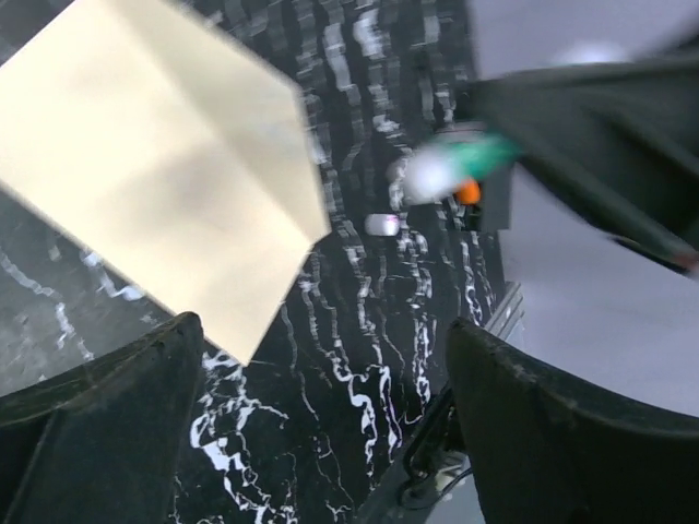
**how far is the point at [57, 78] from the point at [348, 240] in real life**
10.0 in

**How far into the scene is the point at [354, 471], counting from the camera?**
17.8 in

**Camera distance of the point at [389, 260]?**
18.8 in

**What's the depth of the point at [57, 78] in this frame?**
8.9 in

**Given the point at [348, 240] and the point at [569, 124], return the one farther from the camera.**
The point at [348, 240]

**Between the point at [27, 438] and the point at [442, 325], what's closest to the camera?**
The point at [27, 438]

